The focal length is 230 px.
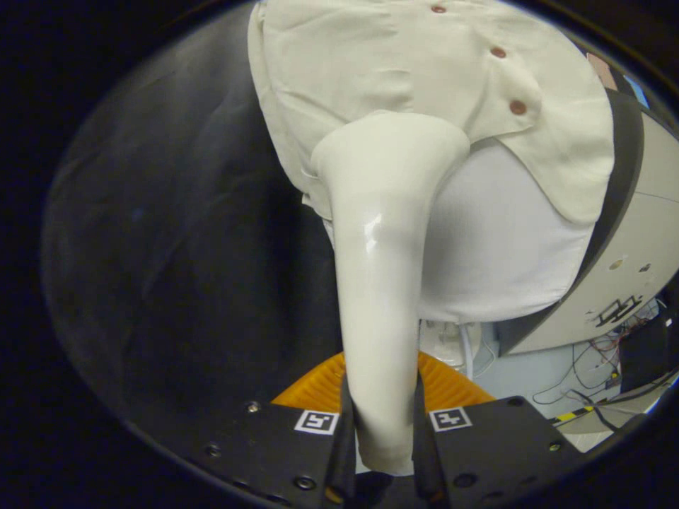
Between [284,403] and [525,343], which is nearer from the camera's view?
[284,403]

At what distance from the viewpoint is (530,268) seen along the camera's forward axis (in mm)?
174

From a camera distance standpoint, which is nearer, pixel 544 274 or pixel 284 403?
pixel 284 403

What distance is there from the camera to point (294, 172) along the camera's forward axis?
233mm

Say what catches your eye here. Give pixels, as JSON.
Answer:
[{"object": "cream shirt", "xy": [380, 64]}, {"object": "white undershirt", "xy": [501, 247]}, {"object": "white garment steamer", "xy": [380, 247]}]

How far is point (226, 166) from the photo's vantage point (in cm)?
30.9

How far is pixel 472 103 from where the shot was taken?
122mm

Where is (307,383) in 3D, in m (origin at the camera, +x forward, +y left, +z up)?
(0.099, 0.020, -0.073)

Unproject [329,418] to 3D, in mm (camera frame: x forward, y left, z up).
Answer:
(64, 7, -67)

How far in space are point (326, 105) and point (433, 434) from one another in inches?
9.70

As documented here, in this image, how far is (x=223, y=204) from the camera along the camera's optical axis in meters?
0.319

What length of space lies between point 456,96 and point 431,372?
0.724 feet

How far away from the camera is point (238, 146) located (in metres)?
0.306

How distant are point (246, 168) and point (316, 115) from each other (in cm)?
20.3

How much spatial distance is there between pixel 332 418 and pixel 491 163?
22.3 cm

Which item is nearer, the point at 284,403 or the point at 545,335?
the point at 284,403

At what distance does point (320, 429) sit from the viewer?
5.7 cm

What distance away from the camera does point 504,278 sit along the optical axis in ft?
0.642
